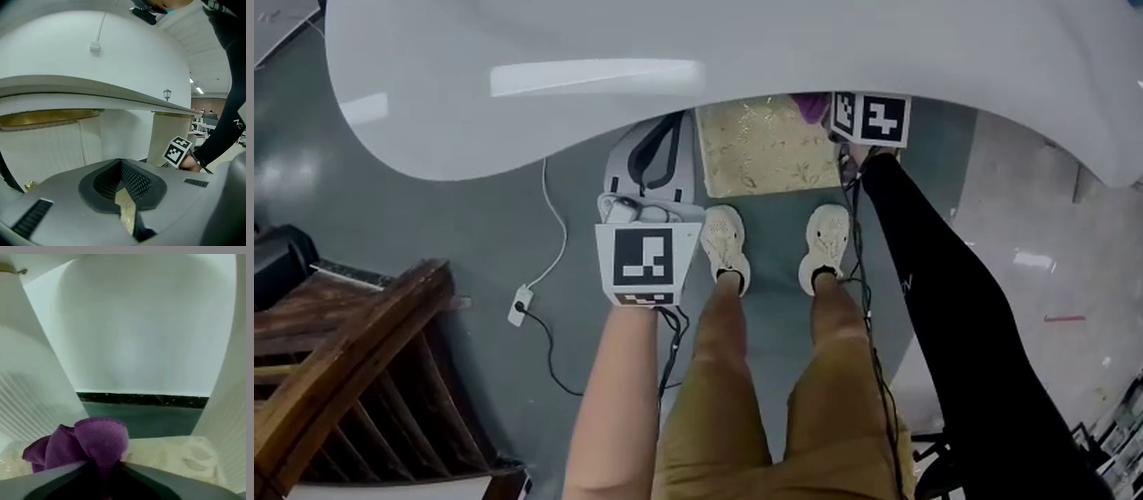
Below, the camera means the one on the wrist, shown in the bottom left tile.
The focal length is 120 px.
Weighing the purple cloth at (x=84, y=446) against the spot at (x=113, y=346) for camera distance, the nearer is the purple cloth at (x=84, y=446).
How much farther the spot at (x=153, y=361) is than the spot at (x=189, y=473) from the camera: 45.8 centimeters.
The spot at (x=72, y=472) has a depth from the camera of 6.5 centimeters.
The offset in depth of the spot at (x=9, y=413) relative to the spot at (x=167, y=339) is -28.8 centimeters.
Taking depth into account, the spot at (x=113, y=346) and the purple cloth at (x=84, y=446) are 49.2 centimeters apart.
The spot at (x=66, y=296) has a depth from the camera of 43.3 centimeters.
